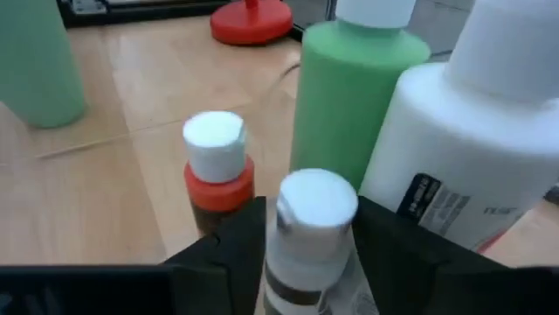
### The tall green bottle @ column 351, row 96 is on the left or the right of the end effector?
right

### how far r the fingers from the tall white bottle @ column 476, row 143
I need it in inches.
I estimate 2.3 in.

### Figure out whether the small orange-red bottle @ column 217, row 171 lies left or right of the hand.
Left, as far as I can tell.

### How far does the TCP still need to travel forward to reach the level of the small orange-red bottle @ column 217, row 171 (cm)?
0.9 cm from the fingertips.

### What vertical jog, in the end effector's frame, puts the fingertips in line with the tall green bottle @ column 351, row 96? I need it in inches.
Move the gripper 1.6 in up.

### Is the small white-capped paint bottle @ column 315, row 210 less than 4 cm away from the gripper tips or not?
Yes.

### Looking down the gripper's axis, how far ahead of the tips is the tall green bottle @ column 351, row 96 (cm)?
0.6 cm or so.

